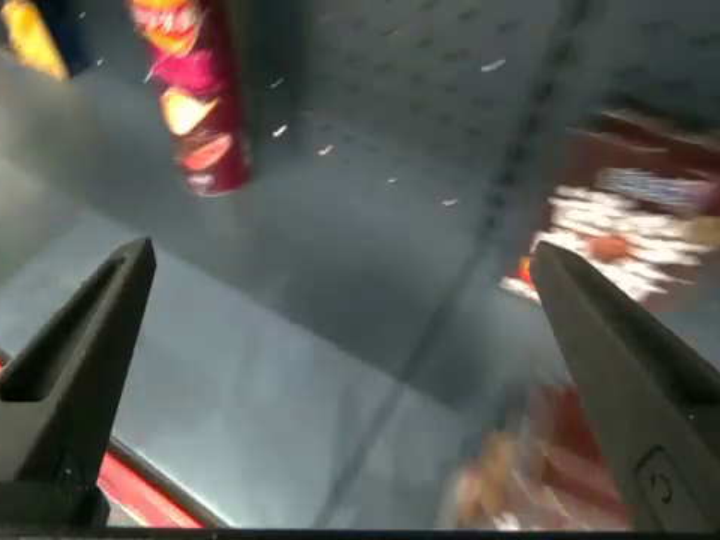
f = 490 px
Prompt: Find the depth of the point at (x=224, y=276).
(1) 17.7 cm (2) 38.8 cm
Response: (2) 38.8 cm

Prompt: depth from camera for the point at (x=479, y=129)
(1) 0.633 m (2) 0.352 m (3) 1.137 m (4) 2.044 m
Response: (2) 0.352 m

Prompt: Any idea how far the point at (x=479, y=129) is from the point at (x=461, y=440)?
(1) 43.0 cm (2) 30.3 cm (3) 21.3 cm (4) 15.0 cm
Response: (3) 21.3 cm

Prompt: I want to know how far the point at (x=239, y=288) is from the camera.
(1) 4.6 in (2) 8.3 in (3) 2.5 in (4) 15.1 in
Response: (4) 15.1 in

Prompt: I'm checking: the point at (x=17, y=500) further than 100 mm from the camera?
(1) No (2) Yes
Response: (1) No

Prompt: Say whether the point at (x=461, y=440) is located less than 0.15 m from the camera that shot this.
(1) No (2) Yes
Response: (1) No

